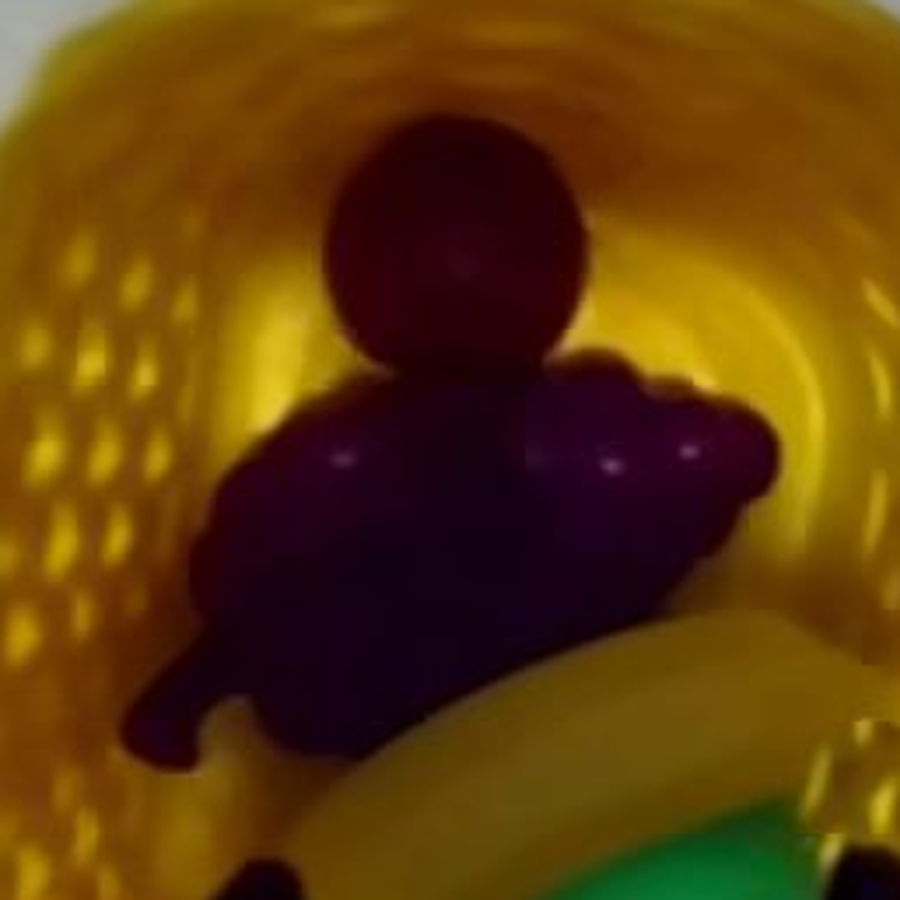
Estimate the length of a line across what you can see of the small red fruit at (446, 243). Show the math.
Physical size ≈ 4.5 cm
Opposite edges: (323, 243), (586, 243)
Apparent size = 586 − 323 = 263 px
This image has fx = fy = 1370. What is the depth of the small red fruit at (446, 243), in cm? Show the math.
Distance from the camera = focal length × physical size ÷ apparent size = 1370 × 4.5 ÷ 263 = 23.4 cm
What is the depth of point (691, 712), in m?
0.21
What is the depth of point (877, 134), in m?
0.20
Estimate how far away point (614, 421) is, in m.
0.23
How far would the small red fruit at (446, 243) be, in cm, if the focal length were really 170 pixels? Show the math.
Distance from the camera = focal length × physical size ÷ apparent size = 170 × 4.5 ÷ 263 = 2.9 cm
